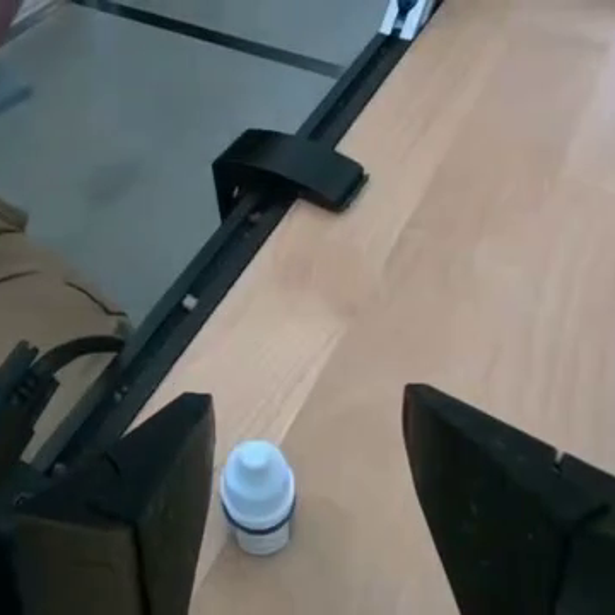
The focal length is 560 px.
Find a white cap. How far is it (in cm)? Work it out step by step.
Position in the image: (257, 477)
Edges: (222, 497), (294, 497)
Size in the image = 294 - 222 = 72 px
Real size: about 1.6 cm
Depth = focal length * real size / size in the image = 560 * 1.6 / 72 = 12.4 cm
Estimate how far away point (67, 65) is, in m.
1.77
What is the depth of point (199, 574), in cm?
14.8
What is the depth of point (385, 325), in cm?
19.1
